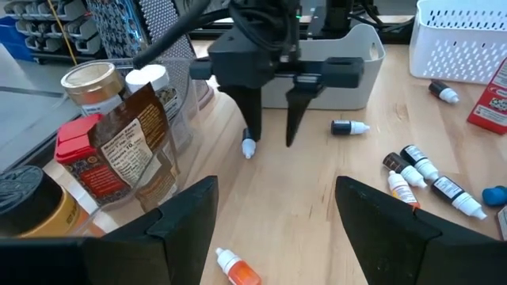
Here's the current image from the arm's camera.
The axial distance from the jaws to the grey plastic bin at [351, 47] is 344 mm.
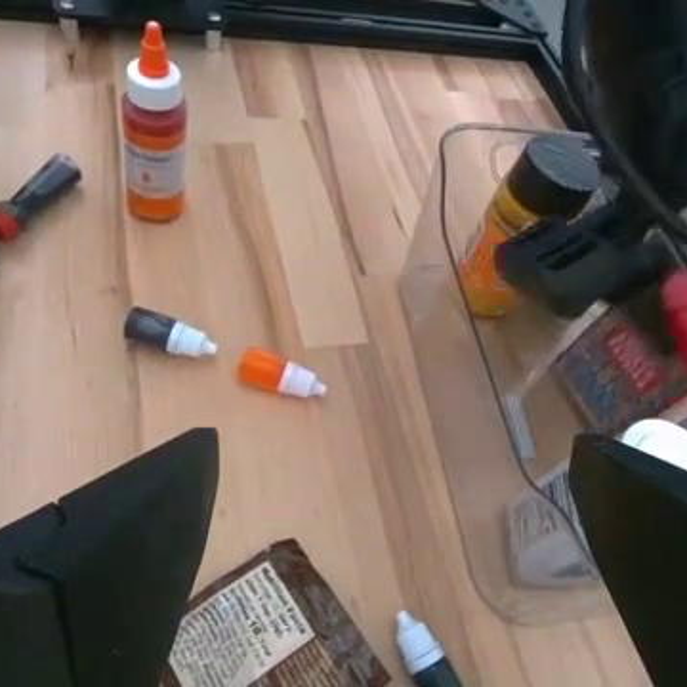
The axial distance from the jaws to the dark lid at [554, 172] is 234 mm.
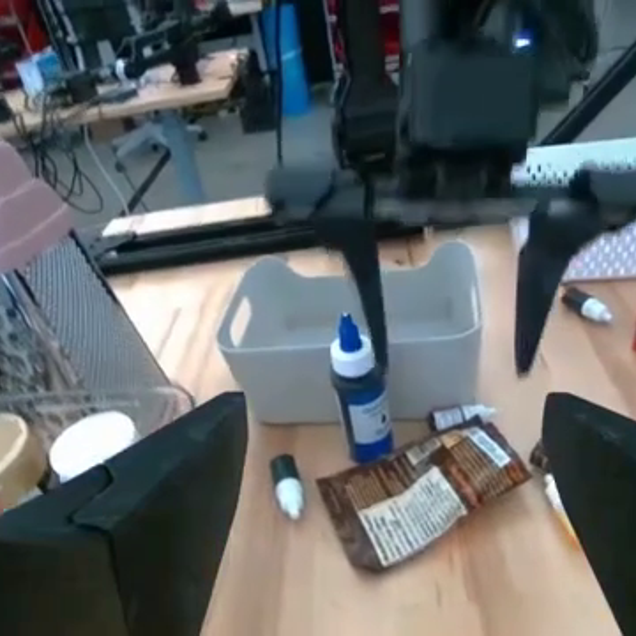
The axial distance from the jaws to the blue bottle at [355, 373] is 232 mm.
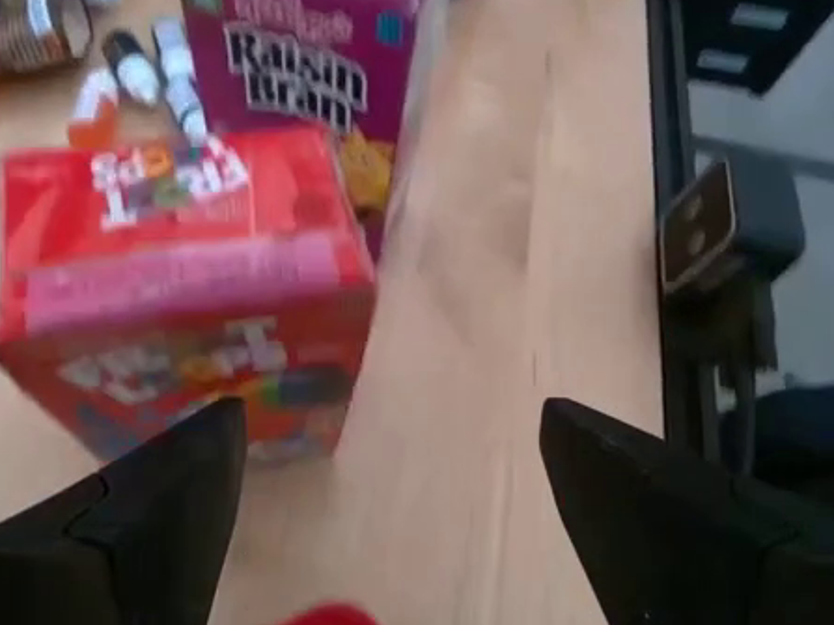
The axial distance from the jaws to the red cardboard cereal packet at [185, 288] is 6 mm.
